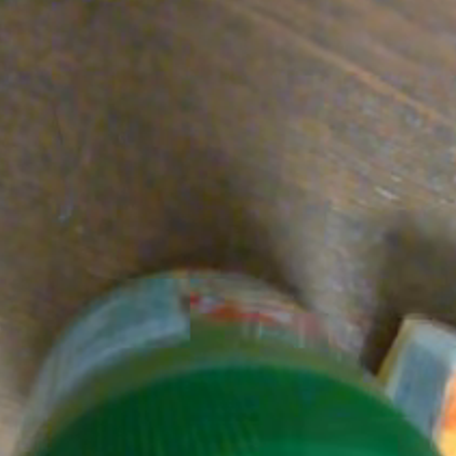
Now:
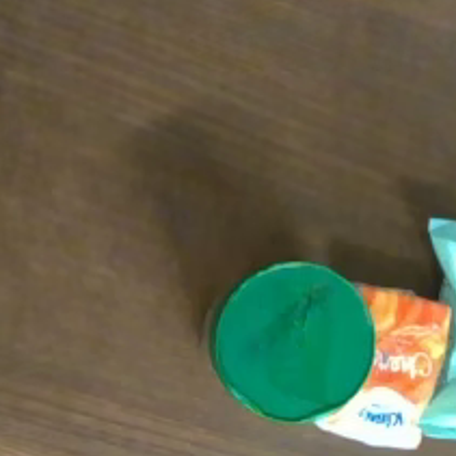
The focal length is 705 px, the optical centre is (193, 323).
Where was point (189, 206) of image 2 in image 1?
[0, 67]
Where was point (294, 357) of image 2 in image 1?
out of view
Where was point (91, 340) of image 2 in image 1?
out of view
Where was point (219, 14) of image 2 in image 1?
out of view
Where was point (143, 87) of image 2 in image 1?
out of view
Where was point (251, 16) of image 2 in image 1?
out of view
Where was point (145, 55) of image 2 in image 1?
out of view
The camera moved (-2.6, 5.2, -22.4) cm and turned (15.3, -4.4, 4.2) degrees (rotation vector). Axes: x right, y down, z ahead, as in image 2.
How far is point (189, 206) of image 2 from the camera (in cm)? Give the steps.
Same point in image 1: (0, 67)
Lens distortion: small
With the camera's turn undone = (0, 67) rotated by (-15.3, 4.4, -4.2) degrees = (56, 280)
Shift in x = 56 - 189 = -133 px
Pixels from centre = 56 - 193 = -137 px
Depth = (focal length * move right - pixels from centre * move ahead) / shift = (705 * (-2.6) - (-137) * (-22.4)) / (-133) = (-1833 - 3068.8) / (-133) = -4901.8 / (-133) = 36.9 cm
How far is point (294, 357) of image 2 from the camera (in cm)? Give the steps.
Same point in image 1: out of view, so can't triangulate
Depth by eye ≈ 28.4 cm
